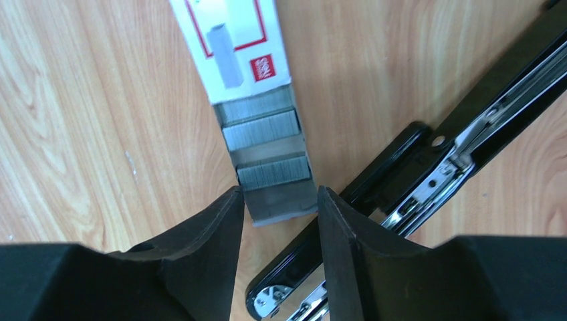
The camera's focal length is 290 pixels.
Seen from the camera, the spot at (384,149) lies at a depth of 15.5 centimeters.
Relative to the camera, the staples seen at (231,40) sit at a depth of 11.6 centimeters.
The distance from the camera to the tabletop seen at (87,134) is 14.5 centimeters.
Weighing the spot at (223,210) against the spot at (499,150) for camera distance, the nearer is the spot at (223,210).
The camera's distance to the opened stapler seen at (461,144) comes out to 12.9 centimeters.
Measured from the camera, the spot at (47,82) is 13.7 centimeters away.
